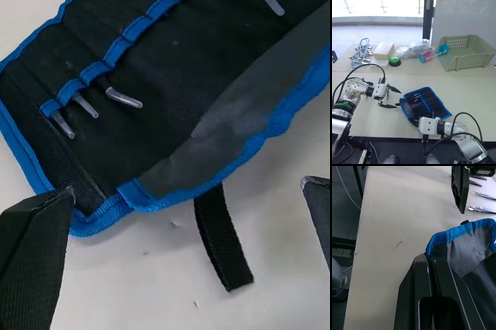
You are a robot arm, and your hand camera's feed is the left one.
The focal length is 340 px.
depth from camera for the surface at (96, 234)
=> 14.3 cm
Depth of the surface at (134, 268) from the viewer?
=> 13.2 cm
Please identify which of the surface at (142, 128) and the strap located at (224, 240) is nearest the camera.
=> the strap located at (224, 240)
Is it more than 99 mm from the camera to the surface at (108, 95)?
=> yes
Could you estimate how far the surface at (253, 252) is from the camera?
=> 12.1 cm
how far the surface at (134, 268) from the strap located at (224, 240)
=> 3.7 cm
